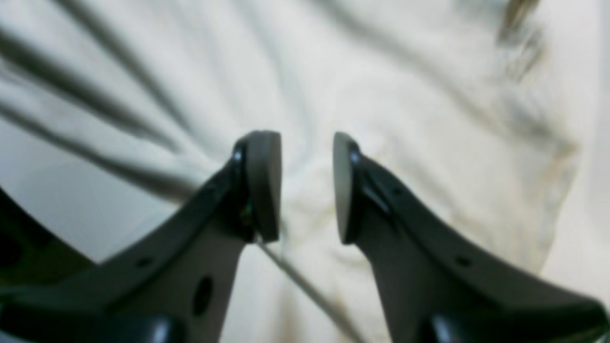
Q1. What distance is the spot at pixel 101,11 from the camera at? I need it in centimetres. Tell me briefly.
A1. The spot at pixel 101,11 sits 18.5 cm from the camera.

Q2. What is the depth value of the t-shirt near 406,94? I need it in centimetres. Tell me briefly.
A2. The t-shirt near 406,94 is at a depth of 21.2 cm.

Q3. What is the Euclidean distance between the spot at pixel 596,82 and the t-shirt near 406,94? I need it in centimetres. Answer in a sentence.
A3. The real-world distance between the spot at pixel 596,82 and the t-shirt near 406,94 is approximately 19.7 cm.

